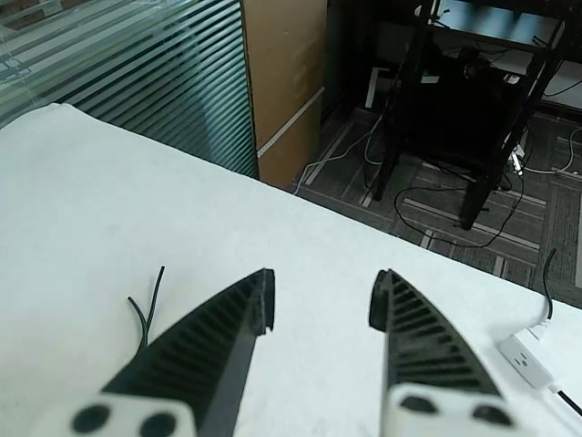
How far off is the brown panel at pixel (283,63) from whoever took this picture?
The camera is 1.244 m from the brown panel at pixel (283,63).

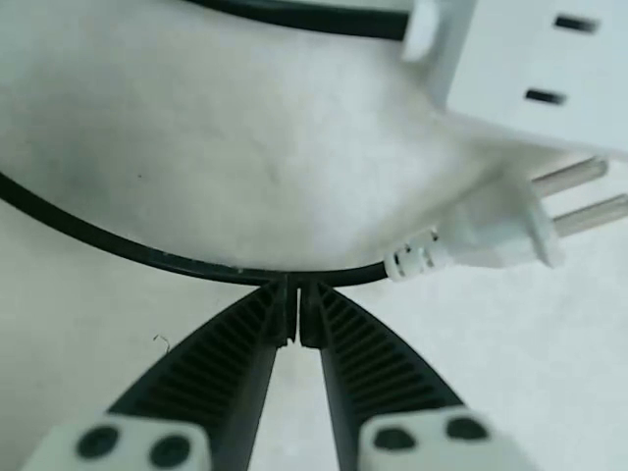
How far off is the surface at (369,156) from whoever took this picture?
The camera is 0.137 m from the surface at (369,156).

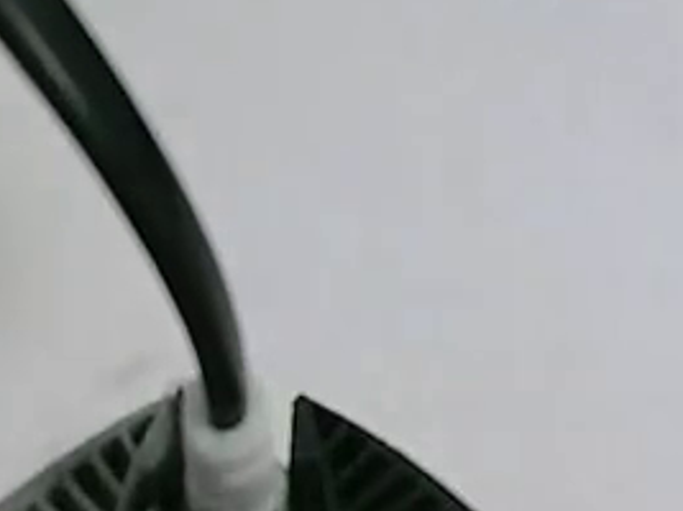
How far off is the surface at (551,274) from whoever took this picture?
The camera is 0.264 m from the surface at (551,274).

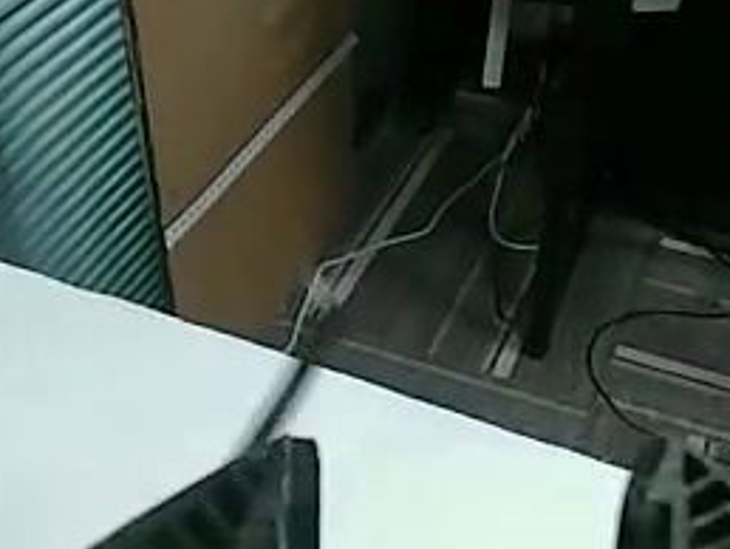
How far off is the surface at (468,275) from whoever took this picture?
The camera is 1.634 m from the surface at (468,275).

